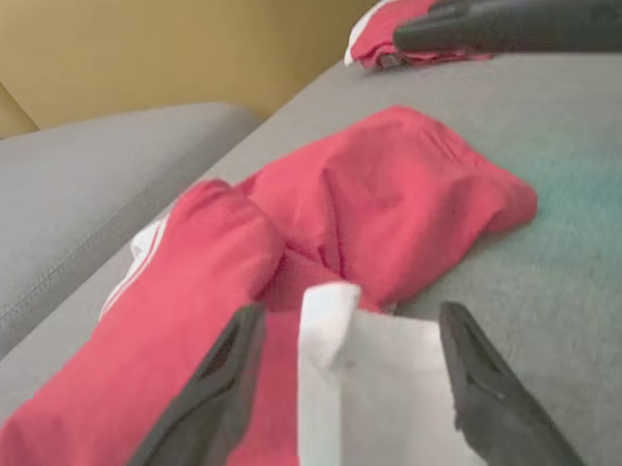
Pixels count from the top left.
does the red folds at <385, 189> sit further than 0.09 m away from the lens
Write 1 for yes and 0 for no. 1
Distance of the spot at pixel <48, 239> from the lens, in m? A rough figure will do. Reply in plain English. The estimated depth of the spot at pixel <48, 239> from the camera is 0.53 m.
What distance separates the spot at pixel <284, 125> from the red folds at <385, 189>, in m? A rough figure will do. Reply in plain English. Measured in 3D, the distance from the spot at pixel <284, 125> to the red folds at <385, 189> is 0.25 m.
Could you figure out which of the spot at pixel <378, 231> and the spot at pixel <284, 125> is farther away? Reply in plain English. Between the spot at pixel <378, 231> and the spot at pixel <284, 125>, the object deeper in the scene is the spot at pixel <284, 125>.
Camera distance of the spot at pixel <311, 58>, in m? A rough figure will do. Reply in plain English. The distance between the lens and the spot at pixel <311, 58> is 0.72 m.
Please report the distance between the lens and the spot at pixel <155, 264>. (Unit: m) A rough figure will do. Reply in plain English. The spot at pixel <155, 264> has a depth from the camera of 0.18 m.
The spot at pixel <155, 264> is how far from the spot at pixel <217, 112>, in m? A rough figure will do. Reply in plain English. The distance of the spot at pixel <217, 112> from the spot at pixel <155, 264> is about 0.58 m.
